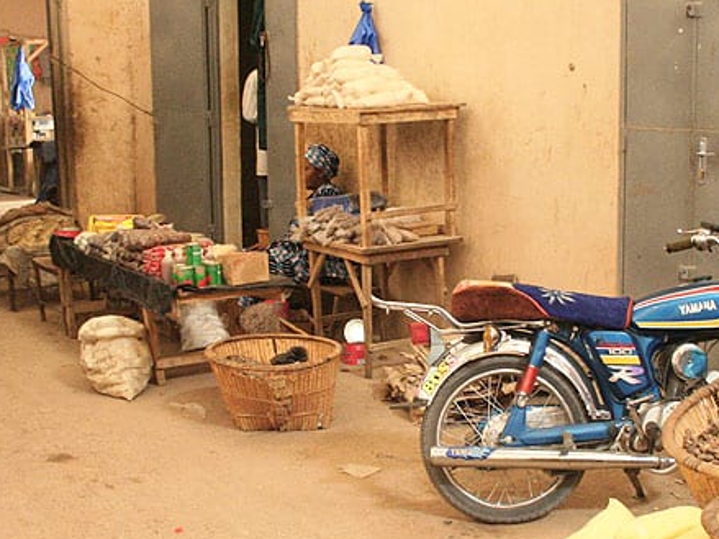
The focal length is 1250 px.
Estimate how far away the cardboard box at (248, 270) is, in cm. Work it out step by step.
Edge pixels: (222, 268), (268, 268)
Real span ≈ 27.5 cm
Span in pixels = 268 - 222 = 46 px
Depth = focal length · real span / span in pixels = 1250 · 27.5 / 46 = 747.3 cm
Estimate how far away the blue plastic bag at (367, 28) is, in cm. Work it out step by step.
Edge pixels: (372, 2), (372, 54)
Real span ≈ 34.1 cm
Span in pixels = 54 - 2 = 52 px
Depth = focal length · real span / span in pixels = 1250 · 34.1 / 52 = 819.7 cm
